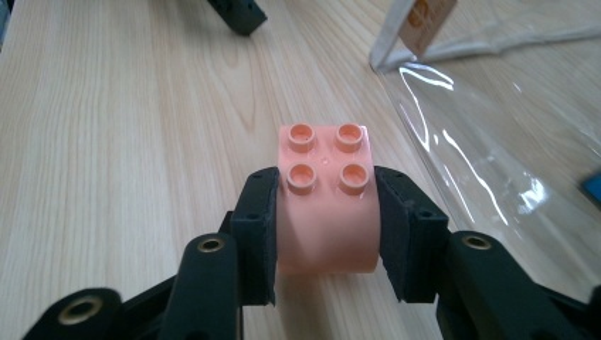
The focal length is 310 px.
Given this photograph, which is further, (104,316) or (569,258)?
(569,258)

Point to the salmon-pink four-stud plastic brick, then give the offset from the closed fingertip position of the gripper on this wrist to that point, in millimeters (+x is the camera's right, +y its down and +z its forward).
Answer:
[326,191], offset (-2, -1, -29)

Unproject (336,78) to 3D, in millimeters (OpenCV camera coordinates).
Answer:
(21, -53, 177)

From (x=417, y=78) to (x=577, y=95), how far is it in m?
0.091

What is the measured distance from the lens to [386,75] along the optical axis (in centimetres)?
17.8

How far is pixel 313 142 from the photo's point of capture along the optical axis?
0.291ft

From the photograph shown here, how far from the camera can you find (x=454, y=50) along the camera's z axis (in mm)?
187

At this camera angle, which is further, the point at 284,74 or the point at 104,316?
the point at 284,74

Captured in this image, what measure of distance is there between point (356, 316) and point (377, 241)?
0.044 metres

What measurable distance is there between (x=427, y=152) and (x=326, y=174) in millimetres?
85

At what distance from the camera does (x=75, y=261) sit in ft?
0.383

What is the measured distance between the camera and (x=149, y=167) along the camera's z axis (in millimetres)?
140

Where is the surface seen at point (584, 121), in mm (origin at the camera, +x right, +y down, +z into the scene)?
(153, -26, 165)

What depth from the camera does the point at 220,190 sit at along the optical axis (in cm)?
13.5

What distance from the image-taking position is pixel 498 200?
0.137m

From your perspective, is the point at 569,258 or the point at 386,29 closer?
the point at 569,258

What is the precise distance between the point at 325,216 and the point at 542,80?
0.598 ft

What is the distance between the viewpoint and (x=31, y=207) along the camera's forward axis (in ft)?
0.419
